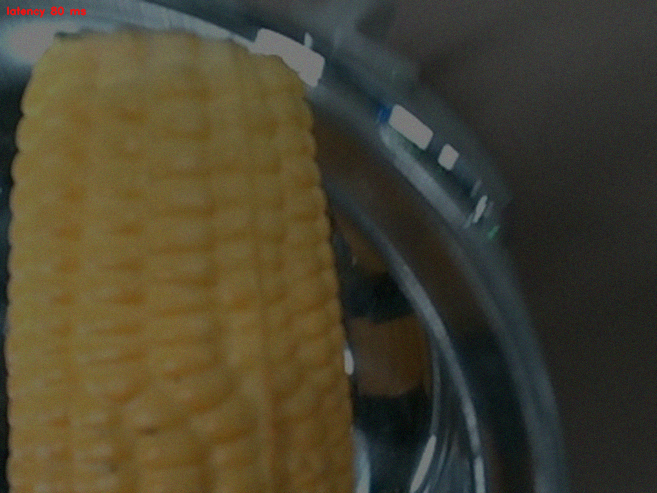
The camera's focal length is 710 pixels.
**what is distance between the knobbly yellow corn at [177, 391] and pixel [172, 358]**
0.2 in

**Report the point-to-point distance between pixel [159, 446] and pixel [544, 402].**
3.7 in

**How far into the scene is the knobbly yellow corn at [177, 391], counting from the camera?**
3.7 in

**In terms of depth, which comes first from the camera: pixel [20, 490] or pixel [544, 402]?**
pixel [20, 490]

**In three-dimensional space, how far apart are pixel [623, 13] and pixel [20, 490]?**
9.6 in

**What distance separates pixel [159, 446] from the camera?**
3.7 in

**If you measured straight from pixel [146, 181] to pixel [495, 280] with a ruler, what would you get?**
3.1 in

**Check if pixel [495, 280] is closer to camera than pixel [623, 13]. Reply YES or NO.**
YES

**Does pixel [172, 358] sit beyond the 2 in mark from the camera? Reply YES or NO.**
YES

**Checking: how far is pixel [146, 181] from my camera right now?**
4.0 in

